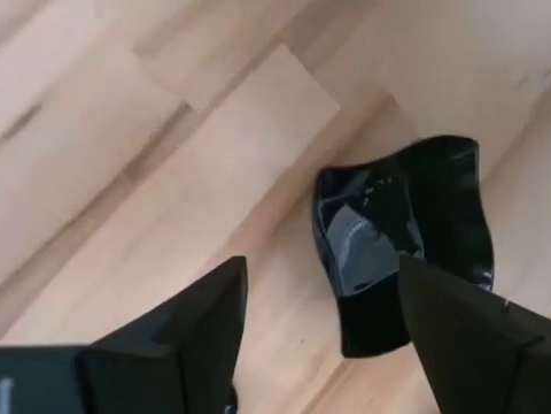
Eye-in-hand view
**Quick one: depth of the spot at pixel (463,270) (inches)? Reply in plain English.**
The camera sees the spot at pixel (463,270) at a depth of 6.6 inches.

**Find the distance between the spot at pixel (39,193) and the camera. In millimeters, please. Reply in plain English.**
The estimated depth of the spot at pixel (39,193) from the camera is 150 millimeters.

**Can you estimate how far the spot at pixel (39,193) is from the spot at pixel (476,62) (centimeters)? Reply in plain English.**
The vector from the spot at pixel (476,62) to the spot at pixel (39,193) has a length of 22.8 centimeters.

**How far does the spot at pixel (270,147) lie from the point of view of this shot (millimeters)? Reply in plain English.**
From the viewpoint of this photo, the spot at pixel (270,147) is 176 millimeters away.

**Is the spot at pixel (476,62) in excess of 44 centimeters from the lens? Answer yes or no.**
No.

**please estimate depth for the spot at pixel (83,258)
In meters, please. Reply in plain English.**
The range from the camera to the spot at pixel (83,258) is 0.157 meters.

